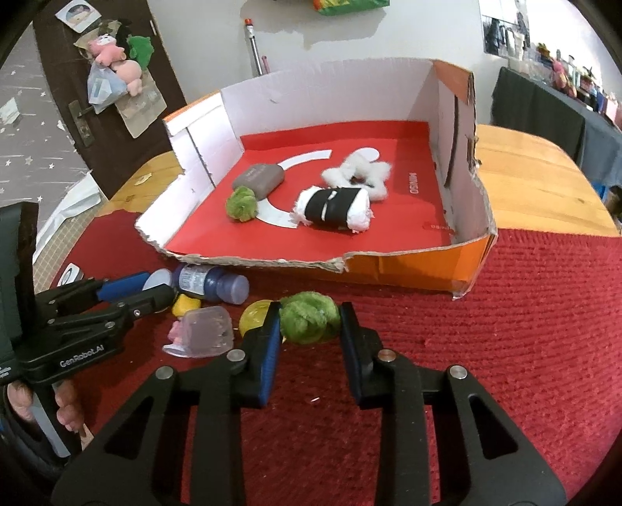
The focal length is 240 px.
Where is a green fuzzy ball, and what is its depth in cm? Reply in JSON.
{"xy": [310, 315], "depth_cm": 10.4}
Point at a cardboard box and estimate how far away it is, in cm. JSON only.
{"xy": [409, 111], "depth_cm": 22.3}
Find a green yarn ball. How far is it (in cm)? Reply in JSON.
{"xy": [240, 206], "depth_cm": 20.4}
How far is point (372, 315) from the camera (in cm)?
13.8
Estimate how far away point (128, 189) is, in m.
0.439
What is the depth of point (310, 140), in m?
0.292
